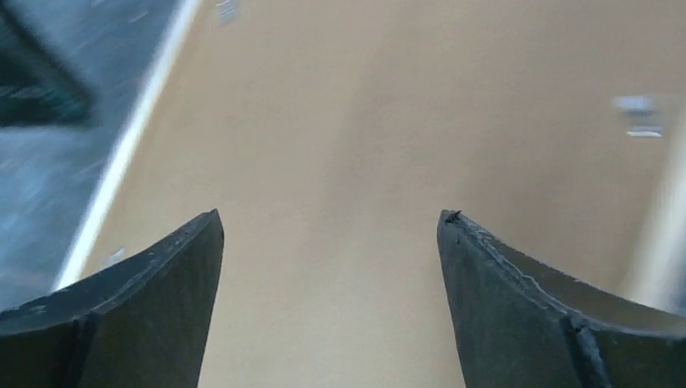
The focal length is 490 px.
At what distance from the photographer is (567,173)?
10.18 inches

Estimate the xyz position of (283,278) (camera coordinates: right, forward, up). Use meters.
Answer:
(-0.037, 0.305, -0.052)

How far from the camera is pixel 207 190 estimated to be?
33.4cm

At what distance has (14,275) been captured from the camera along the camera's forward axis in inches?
15.14

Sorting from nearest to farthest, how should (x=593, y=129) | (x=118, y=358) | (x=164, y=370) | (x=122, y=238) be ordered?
(x=118, y=358) < (x=164, y=370) < (x=593, y=129) < (x=122, y=238)

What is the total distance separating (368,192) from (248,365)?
129 mm

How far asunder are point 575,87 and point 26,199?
41.1 cm

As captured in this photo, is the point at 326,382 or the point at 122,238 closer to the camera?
the point at 326,382

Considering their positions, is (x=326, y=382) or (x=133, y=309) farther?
(x=326, y=382)

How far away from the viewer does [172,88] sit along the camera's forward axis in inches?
13.84

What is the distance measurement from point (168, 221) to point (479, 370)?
0.884 feet

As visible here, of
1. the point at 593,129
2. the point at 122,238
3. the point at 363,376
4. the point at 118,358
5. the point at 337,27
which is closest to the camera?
the point at 118,358

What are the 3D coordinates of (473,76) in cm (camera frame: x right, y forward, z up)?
(7.6, 28.3, 6.9)

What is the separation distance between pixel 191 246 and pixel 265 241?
0.200 meters

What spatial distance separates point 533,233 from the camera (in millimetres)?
260

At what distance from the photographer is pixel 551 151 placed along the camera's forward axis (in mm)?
263

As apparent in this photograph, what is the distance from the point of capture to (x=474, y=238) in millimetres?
117

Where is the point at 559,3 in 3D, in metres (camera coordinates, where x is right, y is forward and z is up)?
(0.123, 0.272, 0.108)

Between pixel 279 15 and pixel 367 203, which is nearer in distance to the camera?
pixel 367 203

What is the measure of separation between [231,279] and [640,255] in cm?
23.1

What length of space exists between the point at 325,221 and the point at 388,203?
0.041m

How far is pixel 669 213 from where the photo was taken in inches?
9.42

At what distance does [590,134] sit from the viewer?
257 mm
